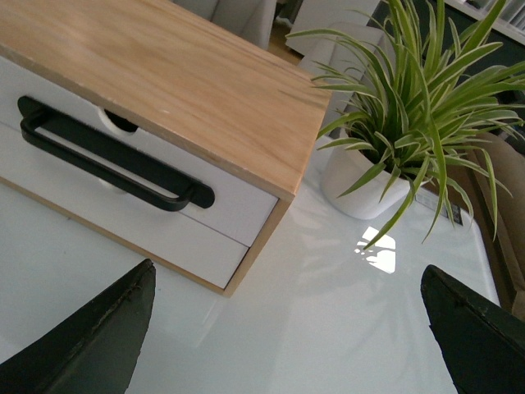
To line the drawer @ x=241, y=208 up with the gripper, the robot's other arm would have to move it in this image to the right.
If the drawer @ x=241, y=208 were picked up and set down at the long black bar handle @ x=43, y=115, it would have traveled across the image to the left.
